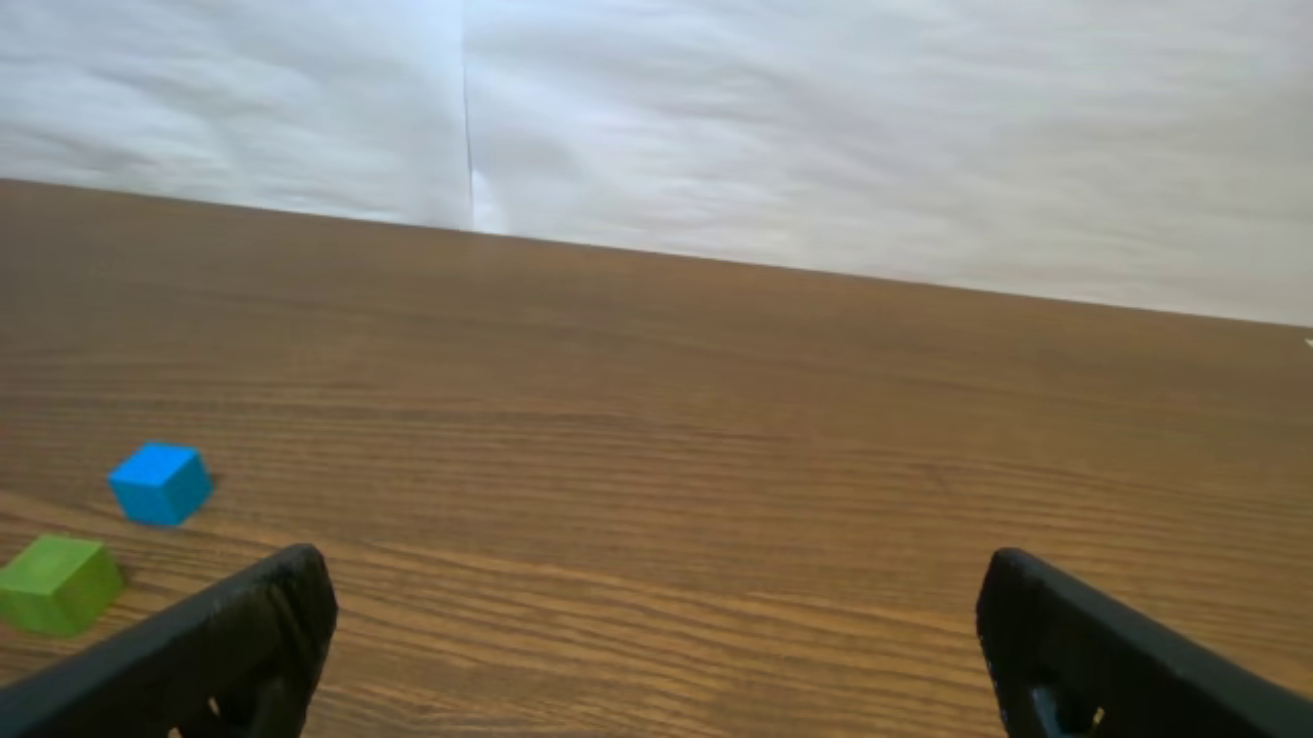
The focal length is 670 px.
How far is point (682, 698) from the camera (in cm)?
26.4
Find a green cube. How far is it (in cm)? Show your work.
Position in the image: (62, 583)
Edges: (61, 538), (61, 634)
Size in the image = 634 - 538 = 96 px
Physical size ~ 3.7 cm
Distance = focal length * physical size / size in the image = 670 * 3.7 / 96 = 25.8 cm
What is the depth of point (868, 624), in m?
0.300
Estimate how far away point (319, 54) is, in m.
0.574
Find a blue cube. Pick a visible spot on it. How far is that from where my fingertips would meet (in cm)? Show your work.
Where the fingertips would meet: pixel (655, 582), depth ~ 9.9 cm
Blue cube: pixel (161, 484), depth ~ 30.5 cm
Ahead = object depth - fingertip depth = 30.5 - 9.9 = 20.6 cm
Right of the fingertips ~ -22.5 cm
Down from the fingertips ~ 1.9 cm
Straight-line distance = sqrt(ahead**2 + right**2 + down**2) = sqrt(20.6**2 + (-22.5)**2 + 1.9**2) = 30.6 cm
